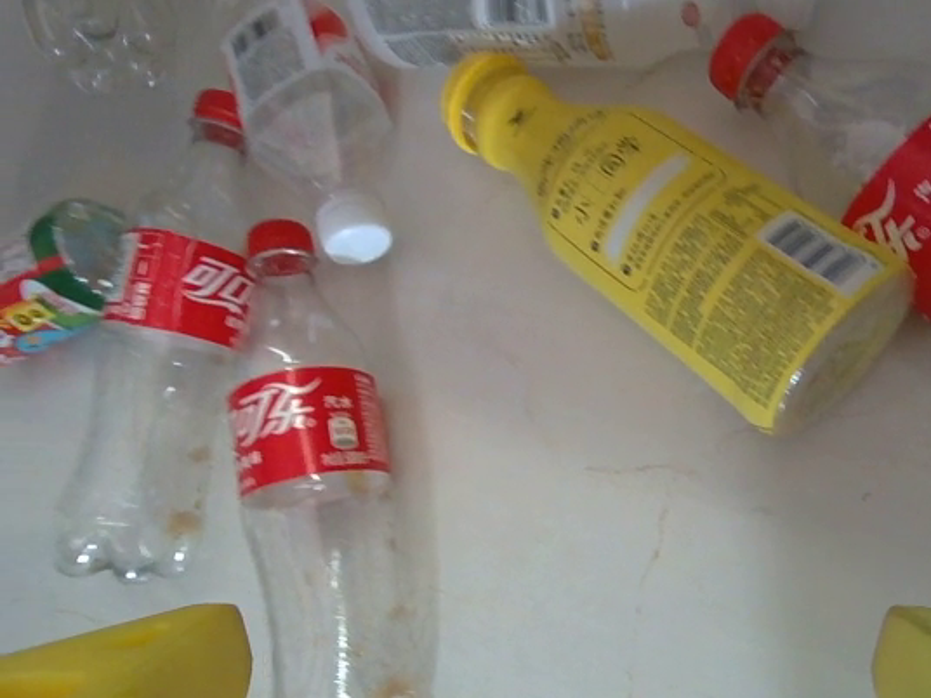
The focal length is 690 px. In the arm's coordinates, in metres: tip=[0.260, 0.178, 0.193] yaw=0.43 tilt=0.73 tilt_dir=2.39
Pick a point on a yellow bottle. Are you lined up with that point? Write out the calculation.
Yellow bottle: pixel (770, 299)
Where the gripper would land, going straight down: (711, 573)
Error right in the picture ≈ 0.029 m
Error up in the picture ≈ 0.082 m
Picture right, in the arm's axes = (cos(yaw), sin(yaw)) = (cos(0.43), sin(0.43)) = (0.909, 0.417)
Picture up, in the arm's axes = (-sin(yaw), cos(yaw)) = (-0.417, 0.909)
Move = error right × picture right + error up × picture up = 0.029 × (0.909, 0.417) + 0.082 × (-0.417, 0.909) = (-0.008, 0.087) m
Goal = tip + move = (0.260, 0.178) + (-0.008, 0.087) = (0.252, 0.265) m
Length of the move = √((-0.008)² + 0.087²) = 0.087 m
Lined up (within 0.02 m)? 0.087 ≥ 0.02, so no
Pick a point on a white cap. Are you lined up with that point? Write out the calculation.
White cap: pixel (353, 230)
Where the gripper would land, going straight down: (711, 573)
Error right in the picture ≈ -0.144 m
Error up in the picture ≈ 0.145 m
Picture right, in the arm's axes = (cos(yaw), sin(yaw)) = (cos(0.43), sin(0.43)) = (0.909, 0.417)
Picture up, in the arm's axes = (-sin(yaw), cos(yaw)) = (-0.417, 0.909)
Move = error right × picture right + error up × picture up = -0.144 × (0.909, 0.417) + 0.145 × (-0.417, 0.909) = (-0.191, 0.072) m
Goal = tip + move = (0.260, 0.178) + (-0.191, 0.072) = (0.069, 0.250) m
Length of the move = √((-0.191)² + 0.072²) = 0.204 m
Lined up (within 0.02 m)? 0.204 ≥ 0.02, so no
